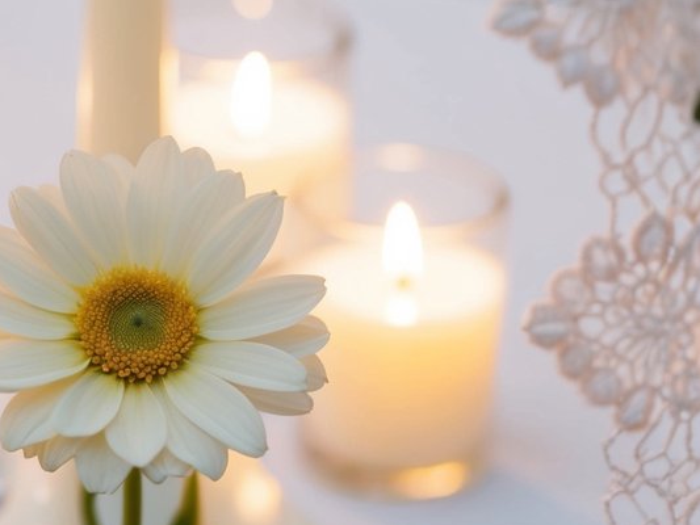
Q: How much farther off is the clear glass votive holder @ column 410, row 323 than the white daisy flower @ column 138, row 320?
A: 18.4 cm
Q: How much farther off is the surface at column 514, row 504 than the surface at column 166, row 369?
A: 18.5 cm
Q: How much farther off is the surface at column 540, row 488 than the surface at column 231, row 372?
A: 19.3 cm
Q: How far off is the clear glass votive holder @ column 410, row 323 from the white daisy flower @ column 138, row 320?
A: 19.4 cm
